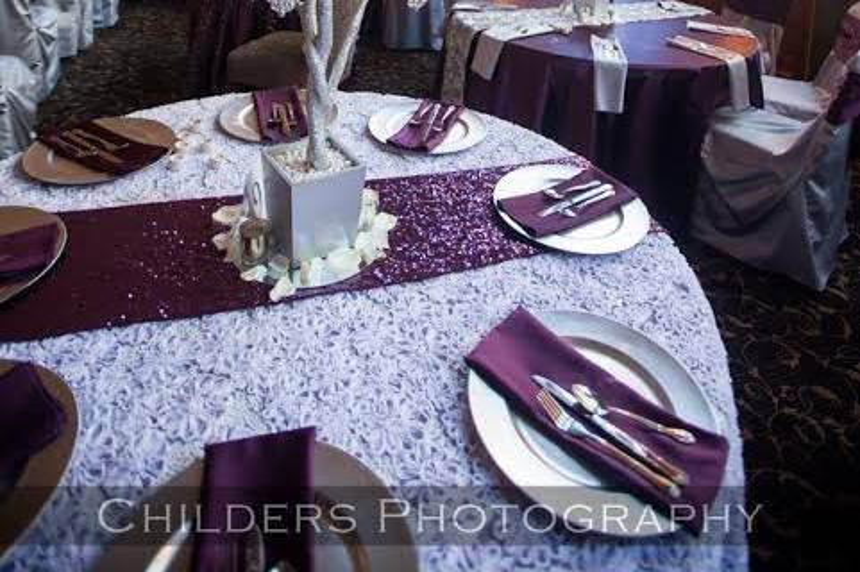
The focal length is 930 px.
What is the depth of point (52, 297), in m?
1.178
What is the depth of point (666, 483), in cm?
95.6
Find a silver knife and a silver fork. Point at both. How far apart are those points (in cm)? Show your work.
Silver knife: at (610, 429), depth ≈ 101.4 cm
Silver fork: at (605, 444), depth ≈ 100.2 cm
Offset across the image ≈ 1.6 cm
Depth offset = 101.4 - 100.2 = 1.2 cm
Distance = √(offset across the image² + depth offset²) = √(1.6² + 1.2²) = 2.0 cm
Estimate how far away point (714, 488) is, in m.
0.960
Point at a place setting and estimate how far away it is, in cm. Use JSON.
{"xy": [596, 420], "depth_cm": 102.8}
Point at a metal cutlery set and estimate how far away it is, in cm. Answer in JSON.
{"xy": [612, 435], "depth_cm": 100.9}
